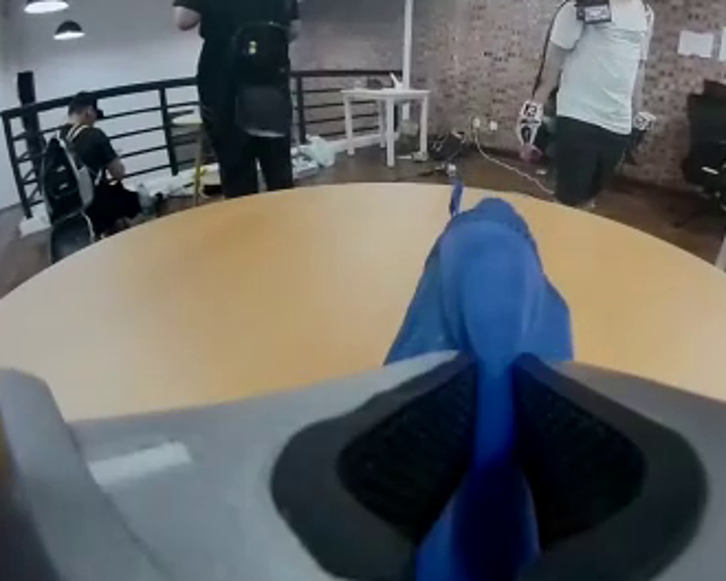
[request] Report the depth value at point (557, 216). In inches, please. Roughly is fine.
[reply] Approximately 18 in
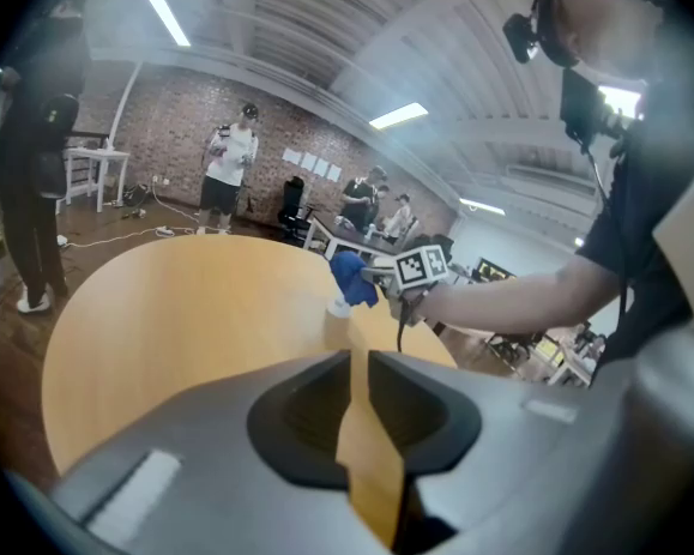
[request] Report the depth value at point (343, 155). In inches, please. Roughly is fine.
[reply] Approximately 119 in
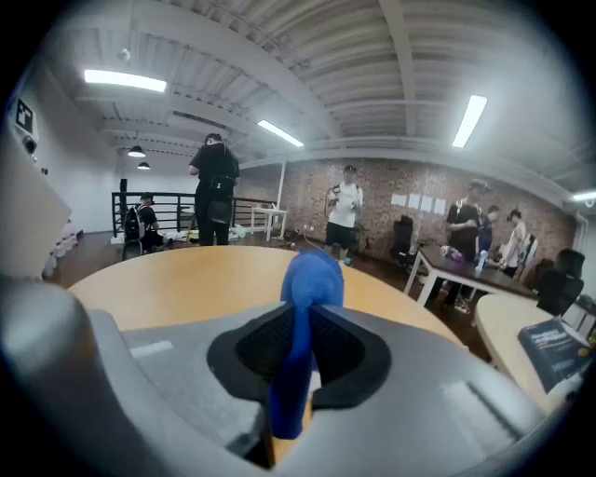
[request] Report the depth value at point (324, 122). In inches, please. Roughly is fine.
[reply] Approximately 89 in
